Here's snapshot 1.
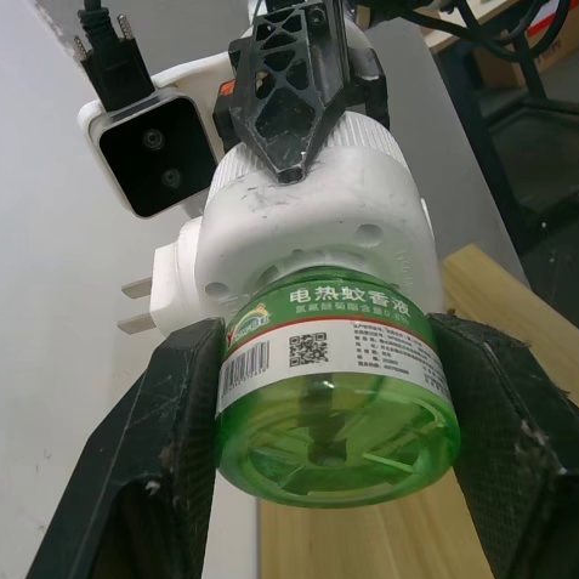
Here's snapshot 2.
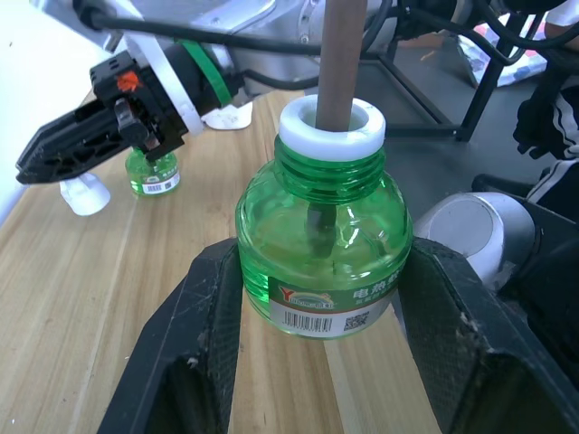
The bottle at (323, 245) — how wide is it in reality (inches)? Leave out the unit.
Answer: 1.6
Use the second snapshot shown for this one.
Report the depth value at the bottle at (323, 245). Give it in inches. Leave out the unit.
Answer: 3.0
